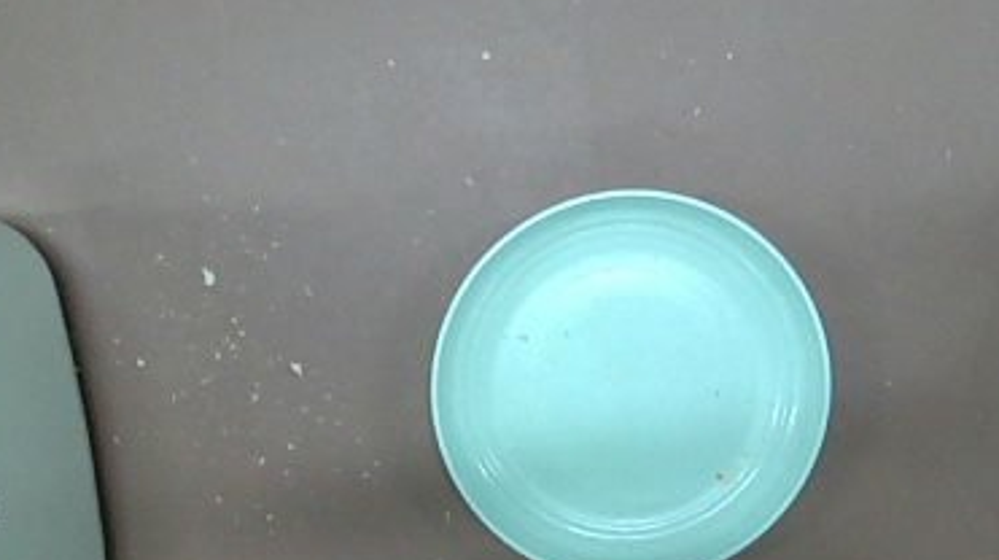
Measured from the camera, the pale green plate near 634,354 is 54 centimeters away.
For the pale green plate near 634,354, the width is 20 centimeters.
